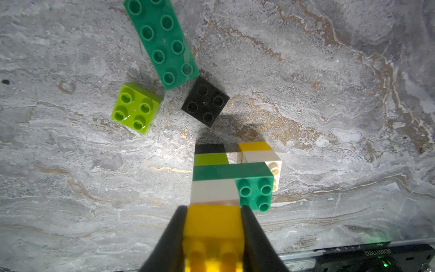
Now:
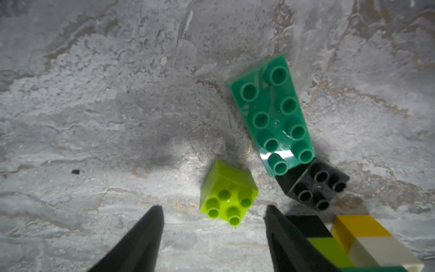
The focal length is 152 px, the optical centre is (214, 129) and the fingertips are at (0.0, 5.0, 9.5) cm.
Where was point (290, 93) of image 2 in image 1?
[166, 12]
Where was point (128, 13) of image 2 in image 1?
out of view
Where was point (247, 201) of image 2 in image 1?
[146, 107]
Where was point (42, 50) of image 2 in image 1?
out of view
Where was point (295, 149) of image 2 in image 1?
[179, 63]
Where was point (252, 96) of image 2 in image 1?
[137, 10]
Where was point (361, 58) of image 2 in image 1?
[239, 4]
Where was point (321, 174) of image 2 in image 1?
[201, 87]
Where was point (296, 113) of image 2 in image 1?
[175, 30]
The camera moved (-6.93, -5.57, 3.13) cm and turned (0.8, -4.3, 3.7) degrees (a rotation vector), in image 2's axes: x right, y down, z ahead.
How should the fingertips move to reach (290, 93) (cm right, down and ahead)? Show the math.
In image 1: (166, 12)
Lens distortion: small
With the camera's turn undone = (166, 12) rotated by (-0.8, 4.3, -3.7) degrees = (172, 21)
Shift in x = 172 − 290 = -118 px
Pixels from centre = 172 − 214 = -42 px
Depth = (focal length × move right − pixels from centre × move ahead) ÷ shift = (152 × (-6.93) − (-42) × 3.13) ÷ (-118) = (-1053.36 − (-131.46)) ÷ (-118) = -921.9 ÷ (-118) = 7.8 cm
Right of the camera = (x − centre x) × depth ÷ focal length = (290 − 214) × 7.8 ÷ 152 = 3.9 cm
Down from the camera = (y − centre y) × depth ÷ focal length = (93 − 129) × 7.8 ÷ 152 = -1.8 cm
Offset = (right, down, depth) − fingertips = (3.9, -1.8, 7.8) − (0.0, 5.0, 9.5) = (3.9, -6.8, -1.7) cm
Is that point where the fingertips would close? no
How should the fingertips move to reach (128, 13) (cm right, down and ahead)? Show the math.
In image 1: out of view, so can't triangulate
Estimated depth ≈ 8.5 cm
Right of the camera ≈ -4.8 cm
Down from the camera ≈ -6.1 cm
Offset = (right, down, depth) − fingertips = (-4.8, -6.1, 8.5) − (0.0, 5.0, 9.5) = (-4.8, -11.1, -1.0) cm
Is that point where the fingertips would close? no
